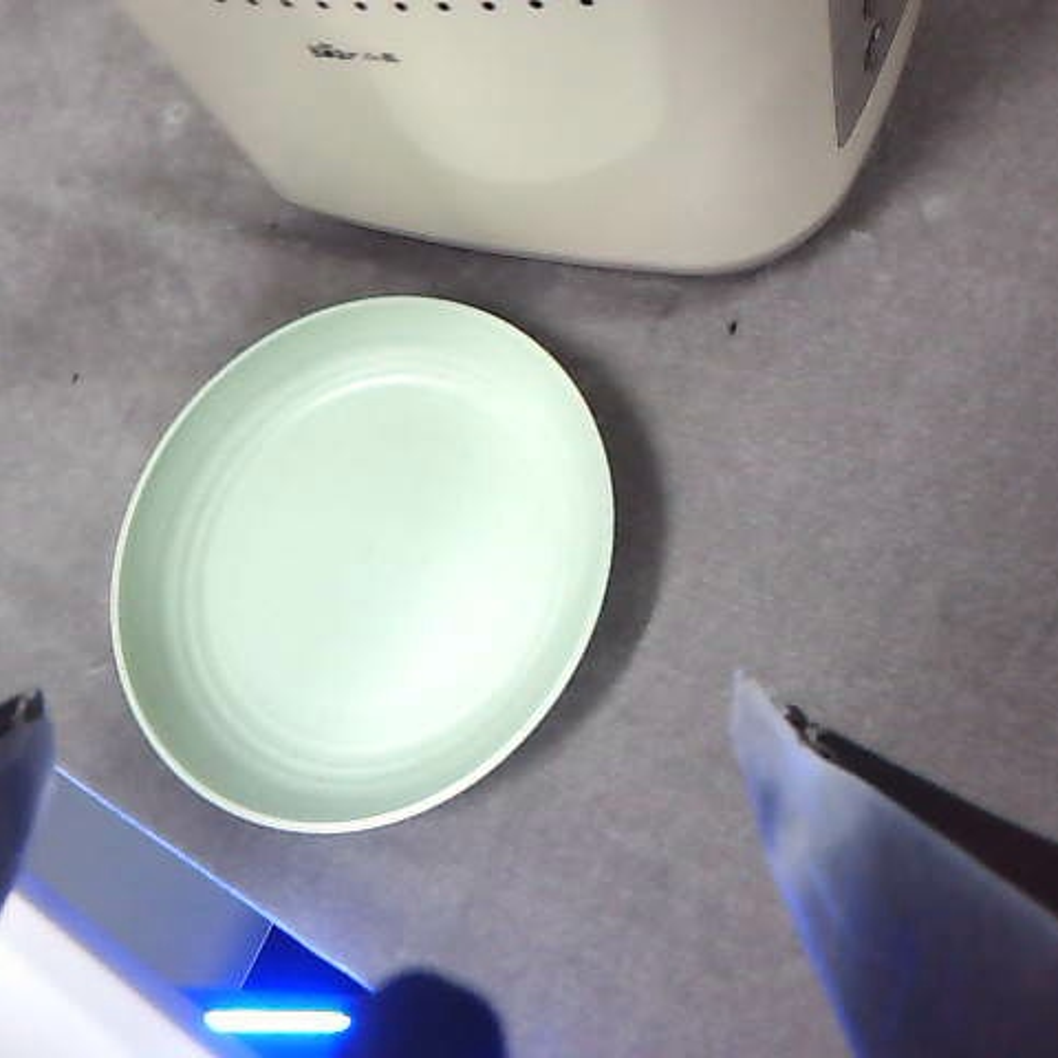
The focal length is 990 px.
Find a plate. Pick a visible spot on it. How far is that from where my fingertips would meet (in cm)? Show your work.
Where the fingertips would meet: at (402, 717), depth ≈ 13.4 cm
Plate: at (362, 552), depth ≈ 37.0 cm
Forward = object depth − fingertip depth = 37.0 − 13.4 = 23.6 cm
Right of the fingertips ≈ -1.5 cm
Down from the fingertips ≈ -1.6 cm
Straight-line distance = √(forward² + right² + down²) = √(23.6² + (-1.5)² + (-1.6)²) = 23.7 cm
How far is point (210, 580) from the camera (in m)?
0.395
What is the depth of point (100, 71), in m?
0.541
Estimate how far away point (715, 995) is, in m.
0.284
